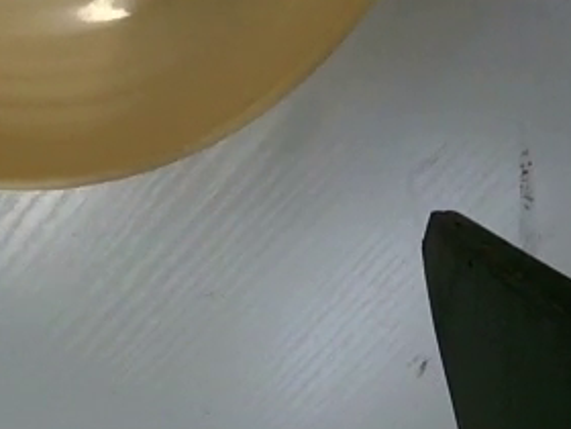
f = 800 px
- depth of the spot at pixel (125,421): 0.25 m
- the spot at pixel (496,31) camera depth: 0.19 m
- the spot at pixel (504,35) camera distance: 0.19 m
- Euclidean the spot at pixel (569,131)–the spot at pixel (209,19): 0.09 m
